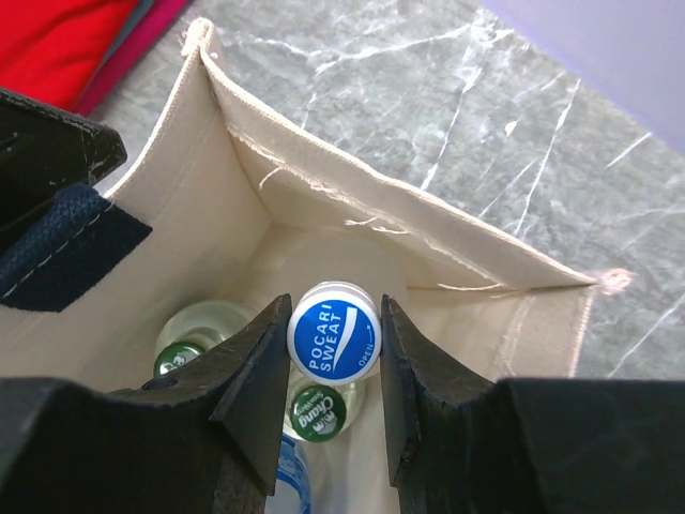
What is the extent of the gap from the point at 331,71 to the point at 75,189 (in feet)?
1.038

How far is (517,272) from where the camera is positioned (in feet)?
0.437

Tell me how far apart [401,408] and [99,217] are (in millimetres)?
107

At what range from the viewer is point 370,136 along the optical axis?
0.393 metres

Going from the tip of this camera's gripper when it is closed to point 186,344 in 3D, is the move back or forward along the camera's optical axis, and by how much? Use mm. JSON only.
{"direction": "forward", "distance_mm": 48}

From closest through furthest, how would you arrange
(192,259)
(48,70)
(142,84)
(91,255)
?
(91,255) → (192,259) → (48,70) → (142,84)

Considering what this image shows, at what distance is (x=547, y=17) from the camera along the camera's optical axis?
0.410m

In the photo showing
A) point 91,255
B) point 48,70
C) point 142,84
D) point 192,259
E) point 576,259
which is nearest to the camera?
point 91,255

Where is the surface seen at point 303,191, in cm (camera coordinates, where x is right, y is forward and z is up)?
(-1.7, 15.2, 2.3)

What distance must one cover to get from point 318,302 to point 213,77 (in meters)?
0.071

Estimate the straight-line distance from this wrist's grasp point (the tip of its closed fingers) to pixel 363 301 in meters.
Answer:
0.024

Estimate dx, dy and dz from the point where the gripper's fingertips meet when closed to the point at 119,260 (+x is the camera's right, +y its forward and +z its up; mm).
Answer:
(-80, 4, 16)

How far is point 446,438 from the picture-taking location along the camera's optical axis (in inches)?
1.90

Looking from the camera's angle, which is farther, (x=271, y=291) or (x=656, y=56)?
(x=656, y=56)

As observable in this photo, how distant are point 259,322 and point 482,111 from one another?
36.7 cm

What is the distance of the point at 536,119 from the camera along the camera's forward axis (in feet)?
1.363

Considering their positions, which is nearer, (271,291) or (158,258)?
(158,258)

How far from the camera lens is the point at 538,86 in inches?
16.50

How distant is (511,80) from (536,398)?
1.475 ft

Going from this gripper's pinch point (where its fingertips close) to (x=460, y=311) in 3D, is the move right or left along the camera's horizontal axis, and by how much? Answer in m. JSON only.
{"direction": "right", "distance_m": 0.053}

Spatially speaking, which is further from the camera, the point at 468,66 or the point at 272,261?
the point at 468,66

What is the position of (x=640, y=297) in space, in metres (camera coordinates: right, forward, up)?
(0.286, 0.410, -0.042)

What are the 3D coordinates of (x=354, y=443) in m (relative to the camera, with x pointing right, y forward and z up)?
(0.003, 0.272, -0.123)

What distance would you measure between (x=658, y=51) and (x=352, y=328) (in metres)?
0.494

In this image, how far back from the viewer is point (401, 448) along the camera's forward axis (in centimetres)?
8.0

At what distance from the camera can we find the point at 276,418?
11.4cm

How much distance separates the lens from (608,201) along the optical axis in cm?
41.6
